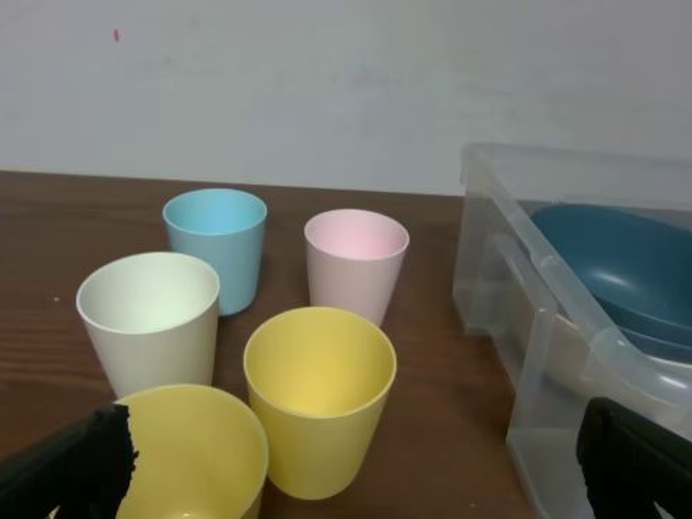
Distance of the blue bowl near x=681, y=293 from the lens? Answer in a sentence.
The camera is separated from the blue bowl near x=681, y=293 by 14.2 inches.
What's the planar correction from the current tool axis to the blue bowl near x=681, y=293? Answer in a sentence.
The sideways and vertical offset from the gripper's axis to the blue bowl near x=681, y=293 is 10.2 inches right and 4.3 inches down.
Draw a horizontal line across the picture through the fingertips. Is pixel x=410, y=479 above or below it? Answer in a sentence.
Pixel x=410, y=479 appears below the fingertips in the picture.
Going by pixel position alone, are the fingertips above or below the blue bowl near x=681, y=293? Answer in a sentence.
In the picture, the fingertips are below the blue bowl near x=681, y=293.
